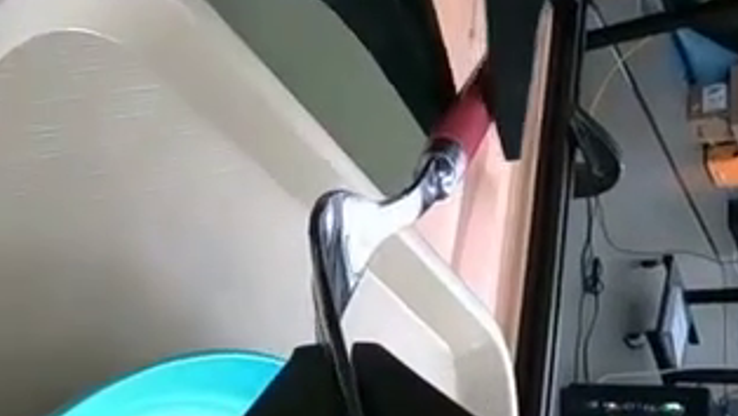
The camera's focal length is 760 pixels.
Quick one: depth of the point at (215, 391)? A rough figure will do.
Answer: 0.24 m
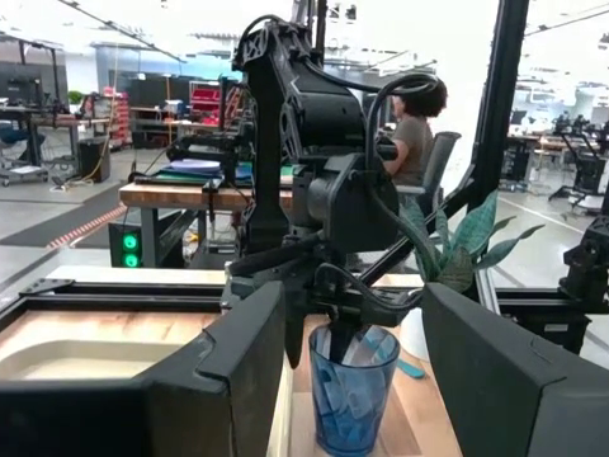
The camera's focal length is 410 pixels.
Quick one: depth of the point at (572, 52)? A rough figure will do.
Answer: 4.73 m
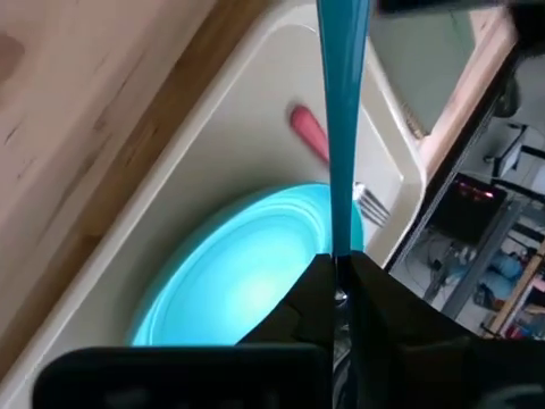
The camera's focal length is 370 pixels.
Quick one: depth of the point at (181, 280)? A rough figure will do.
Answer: 0.25 m
